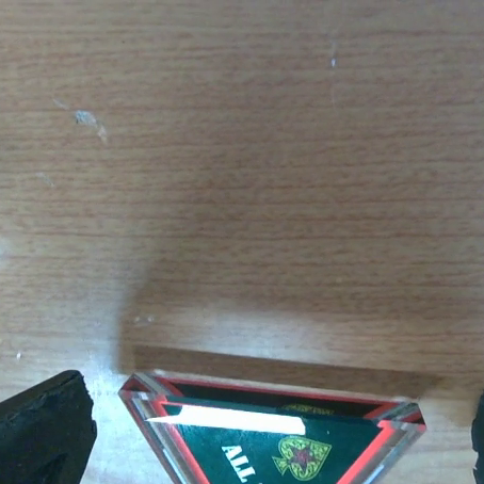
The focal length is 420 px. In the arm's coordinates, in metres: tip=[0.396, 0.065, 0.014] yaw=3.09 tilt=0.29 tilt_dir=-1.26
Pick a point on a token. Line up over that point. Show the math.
Token: pixel (280, 457)
Spot straight below the gripper: (287, 390)
Offset right in the picture ≈ -0.002 m
Offset up in the picture ≈ -0.017 m
Picture right, in the arm's axes = (cos(yaw), sin(yaw)) = (cos(3.09), sin(3.09)) = (-0.999, 0.052)
Picture up, in the arm's axes = (-sin(yaw), cos(yaw)) = (-0.052, -0.999)
Move = offset right · picture right + offset up · picture up = -0.002 · (-0.999, 0.052) + (-0.017) · (-0.052, -0.999) = (0.003, 0.017) m
Target = tip + move = (0.396, 0.065) + (0.003, 0.017) = (0.399, 0.082) m
Distance to move = √(0.003² + 0.017²) = 0.017 m
Lined up already (within 0.02 m)? 0.017 < 0.02, so yes
